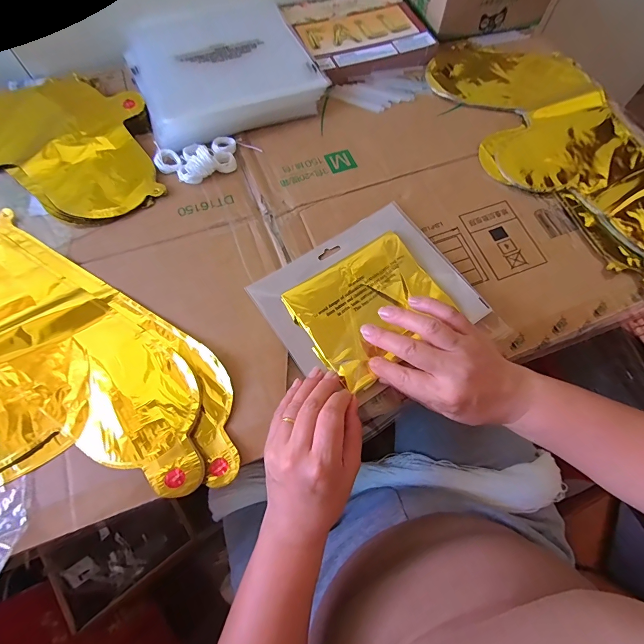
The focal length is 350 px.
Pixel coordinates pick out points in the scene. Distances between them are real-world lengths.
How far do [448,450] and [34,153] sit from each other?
24.69 inches

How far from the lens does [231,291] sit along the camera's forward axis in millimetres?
371

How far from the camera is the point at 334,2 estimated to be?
56.4cm

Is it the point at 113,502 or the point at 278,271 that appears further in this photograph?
the point at 278,271

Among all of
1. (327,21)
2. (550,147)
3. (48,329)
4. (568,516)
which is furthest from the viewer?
(568,516)

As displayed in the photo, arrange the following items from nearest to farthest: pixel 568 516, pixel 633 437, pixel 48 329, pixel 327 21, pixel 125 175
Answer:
pixel 633 437 → pixel 48 329 → pixel 125 175 → pixel 327 21 → pixel 568 516

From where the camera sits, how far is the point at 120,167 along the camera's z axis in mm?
433

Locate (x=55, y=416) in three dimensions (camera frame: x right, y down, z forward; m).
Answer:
(-0.237, 0.085, 0.320)

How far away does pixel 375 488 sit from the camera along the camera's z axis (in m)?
0.432

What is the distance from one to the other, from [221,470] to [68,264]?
274 millimetres

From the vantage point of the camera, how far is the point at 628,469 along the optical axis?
0.914ft

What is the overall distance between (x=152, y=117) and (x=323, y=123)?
21.8 cm

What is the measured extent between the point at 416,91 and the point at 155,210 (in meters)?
0.387

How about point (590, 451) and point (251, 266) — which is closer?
point (590, 451)

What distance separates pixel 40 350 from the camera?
34.6 cm

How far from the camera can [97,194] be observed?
0.416 meters

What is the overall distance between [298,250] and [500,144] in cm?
29.8

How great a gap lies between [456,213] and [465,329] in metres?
0.187

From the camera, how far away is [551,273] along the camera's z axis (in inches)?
15.21

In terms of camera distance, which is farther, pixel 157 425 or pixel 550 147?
pixel 550 147

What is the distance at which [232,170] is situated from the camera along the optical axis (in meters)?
0.439

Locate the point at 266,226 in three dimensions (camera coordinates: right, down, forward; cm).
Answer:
(-6.3, -10.8, 40.4)

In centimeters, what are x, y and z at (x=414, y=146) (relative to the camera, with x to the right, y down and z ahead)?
(11.9, -22.5, 45.4)
